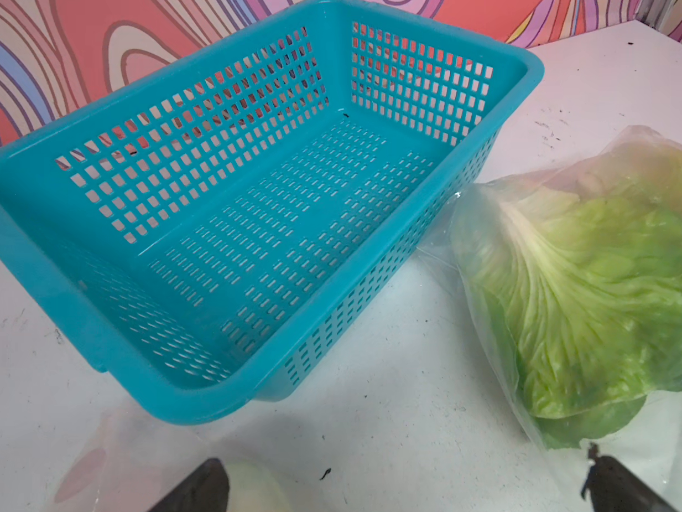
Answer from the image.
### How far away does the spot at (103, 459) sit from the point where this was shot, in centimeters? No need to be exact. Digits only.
26

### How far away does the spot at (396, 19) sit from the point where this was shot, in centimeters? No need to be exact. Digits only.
37

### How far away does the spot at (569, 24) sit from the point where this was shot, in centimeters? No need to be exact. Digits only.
55

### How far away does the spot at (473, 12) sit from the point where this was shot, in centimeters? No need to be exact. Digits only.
50

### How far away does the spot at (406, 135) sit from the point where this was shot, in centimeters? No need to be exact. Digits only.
42

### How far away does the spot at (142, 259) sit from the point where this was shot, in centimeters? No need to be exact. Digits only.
36

